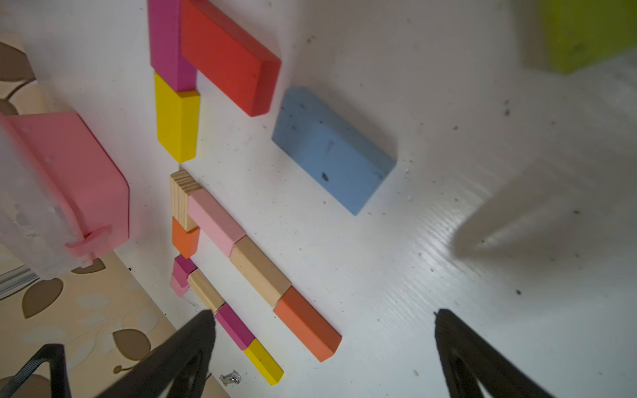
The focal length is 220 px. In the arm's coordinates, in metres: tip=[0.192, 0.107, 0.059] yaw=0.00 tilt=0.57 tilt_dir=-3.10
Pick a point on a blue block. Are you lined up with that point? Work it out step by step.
Blue block: at (343, 161)
Spot straight below the gripper: (371, 250)
Gap right in the picture ≈ -0.013 m
Gap up in the picture ≈ 0.053 m
Picture right, in the arm's axes = (cos(yaw), sin(yaw)) = (cos(0.00), sin(0.00)) = (1.000, 0.000)
Picture up, in the arm's axes = (-sin(yaw), cos(yaw)) = (0.000, 1.000)
Move = gap right · picture right + gap up · picture up = -0.013 · (1.000, 0.000) + 0.053 · (0.000, 1.000) = (-0.013, 0.053) m
New position = tip + move = (0.192, 0.107) + (-0.013, 0.053) = (0.179, 0.160) m
Distance to move = √((-0.013)² + 0.053²) = 0.055 m
Lined up (within 0.02 m)? 0.055 ≥ 0.02, so no
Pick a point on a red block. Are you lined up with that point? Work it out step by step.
Red block: at (235, 61)
Spot straight below the gripper: (371, 250)
Gap right in the picture ≈ -0.080 m
Gap up in the picture ≈ 0.092 m
Picture right, in the arm's axes = (cos(yaw), sin(yaw)) = (cos(0.00), sin(0.00)) = (1.000, 0.000)
Picture up, in the arm's axes = (-sin(yaw), cos(yaw)) = (0.000, 1.000)
Move = gap right · picture right + gap up · picture up = -0.080 · (1.000, 0.000) + 0.092 · (0.000, 1.000) = (-0.080, 0.092) m
New position = tip + move = (0.192, 0.107) + (-0.080, 0.092) = (0.112, 0.199) m
Distance to move = √((-0.080)² + 0.092²) = 0.122 m
Lined up (within 0.02 m)? 0.122 ≥ 0.02, so no
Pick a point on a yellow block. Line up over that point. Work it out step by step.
Yellow block: at (177, 105)
Spot straight below the gripper: (371, 250)
Gap right in the picture ≈ -0.148 m
Gap up in the picture ≈ 0.068 m
Picture right, in the arm's axes = (cos(yaw), sin(yaw)) = (cos(0.00), sin(0.00)) = (1.000, 0.000)
Picture up, in the arm's axes = (-sin(yaw), cos(yaw)) = (0.000, 1.000)
Move = gap right · picture right + gap up · picture up = -0.148 · (1.000, 0.000) + 0.068 · (0.000, 1.000) = (-0.148, 0.068) m
New position = tip + move = (0.192, 0.107) + (-0.148, 0.068) = (0.044, 0.175) m
Distance to move = √((-0.148)² + 0.068²) = 0.163 m
Lined up before the move (within 0.02 m)? 0.163 ≥ 0.02, so no
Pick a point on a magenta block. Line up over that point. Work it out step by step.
Magenta block: at (226, 317)
Spot straight below the gripper: (371, 250)
Gap right in the picture ≈ -0.181 m
Gap up in the picture ≈ -0.185 m
Picture right, in the arm's axes = (cos(yaw), sin(yaw)) = (cos(0.00), sin(0.00)) = (1.000, 0.000)
Picture up, in the arm's axes = (-sin(yaw), cos(yaw)) = (0.000, 1.000)
Move = gap right · picture right + gap up · picture up = -0.181 · (1.000, 0.000) + (-0.185) · (0.000, 1.000) = (-0.181, -0.185) m
New position = tip + move = (0.192, 0.107) + (-0.181, -0.185) = (0.011, -0.078) m
Distance to move = √((-0.181)² + (-0.185)²) = 0.259 m
Lined up before the move (within 0.02 m)? 0.259 ≥ 0.02, so no
